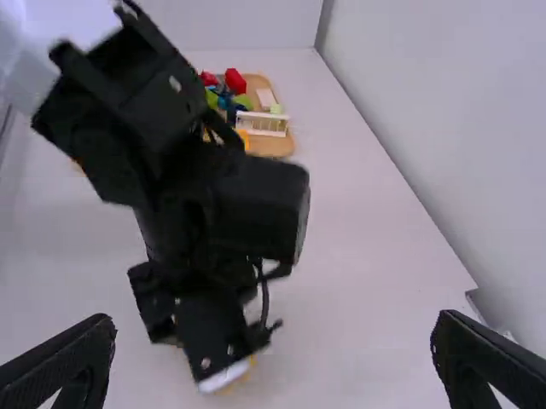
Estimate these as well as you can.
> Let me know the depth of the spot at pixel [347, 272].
18.8 in
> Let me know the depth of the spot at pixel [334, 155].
24.9 in
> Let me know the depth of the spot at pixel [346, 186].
23.1 in
